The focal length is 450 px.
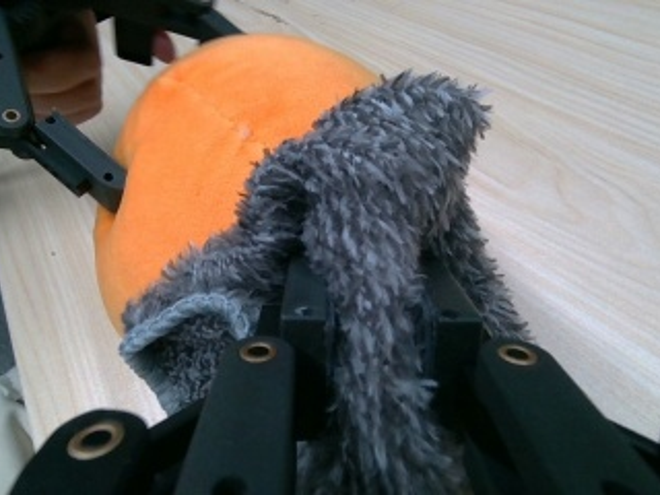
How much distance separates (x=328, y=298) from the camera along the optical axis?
0.253 ft

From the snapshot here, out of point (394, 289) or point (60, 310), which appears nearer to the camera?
point (394, 289)

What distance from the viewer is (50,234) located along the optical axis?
0.841 feet

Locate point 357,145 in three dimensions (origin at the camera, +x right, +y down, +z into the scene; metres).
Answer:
(0.005, -0.018, 0.081)

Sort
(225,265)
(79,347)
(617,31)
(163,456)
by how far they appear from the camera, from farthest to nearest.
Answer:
(617,31) → (79,347) → (225,265) → (163,456)

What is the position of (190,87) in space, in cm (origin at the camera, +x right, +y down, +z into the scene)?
(-3.9, -4.4, 12.3)

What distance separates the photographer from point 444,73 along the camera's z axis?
27.9cm

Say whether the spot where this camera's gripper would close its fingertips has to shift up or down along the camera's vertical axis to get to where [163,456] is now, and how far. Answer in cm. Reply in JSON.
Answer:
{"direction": "down", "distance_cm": 2.3}

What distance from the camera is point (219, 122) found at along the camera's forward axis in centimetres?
11.3

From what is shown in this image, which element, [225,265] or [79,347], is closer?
[225,265]

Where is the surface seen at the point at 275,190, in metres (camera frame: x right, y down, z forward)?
(-0.011, -0.011, 0.086)

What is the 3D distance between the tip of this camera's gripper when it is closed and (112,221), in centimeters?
8.6

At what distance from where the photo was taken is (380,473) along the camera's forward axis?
0.066 meters

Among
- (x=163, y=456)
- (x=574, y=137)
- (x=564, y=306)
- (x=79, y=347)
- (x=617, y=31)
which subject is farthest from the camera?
(x=617, y=31)

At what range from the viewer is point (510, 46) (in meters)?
0.283

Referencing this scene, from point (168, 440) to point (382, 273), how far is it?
4.1 cm

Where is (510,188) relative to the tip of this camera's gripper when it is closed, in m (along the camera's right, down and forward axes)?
(0.078, -0.034, 0.098)

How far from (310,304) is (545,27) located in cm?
29.6

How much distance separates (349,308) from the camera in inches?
2.94

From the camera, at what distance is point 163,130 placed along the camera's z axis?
12.3 cm

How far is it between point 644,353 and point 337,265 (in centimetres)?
13.3

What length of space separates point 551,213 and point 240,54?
0.146 metres

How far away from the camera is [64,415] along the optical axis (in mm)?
180

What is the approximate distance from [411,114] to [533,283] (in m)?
0.119

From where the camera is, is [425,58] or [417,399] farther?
[425,58]

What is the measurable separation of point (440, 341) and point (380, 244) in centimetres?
1.9

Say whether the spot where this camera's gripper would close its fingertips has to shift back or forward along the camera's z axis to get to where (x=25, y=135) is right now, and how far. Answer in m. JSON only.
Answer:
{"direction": "forward", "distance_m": 0.032}
